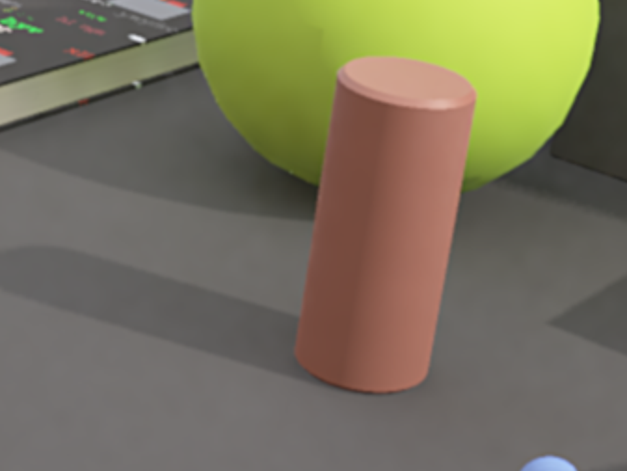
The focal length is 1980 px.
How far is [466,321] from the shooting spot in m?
0.36

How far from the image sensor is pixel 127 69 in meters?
0.45

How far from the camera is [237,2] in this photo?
1.237ft

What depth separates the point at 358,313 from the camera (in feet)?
1.05
